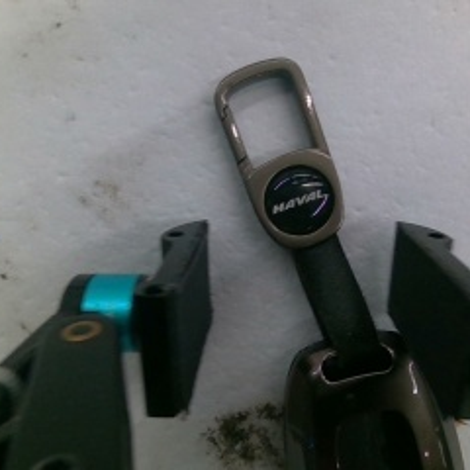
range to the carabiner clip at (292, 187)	3.8 inches
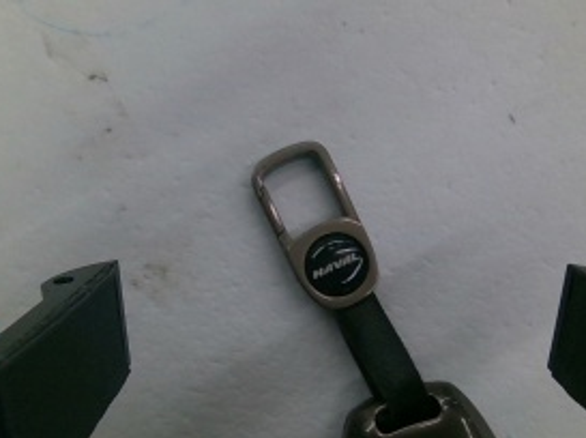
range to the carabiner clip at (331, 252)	4.6 inches
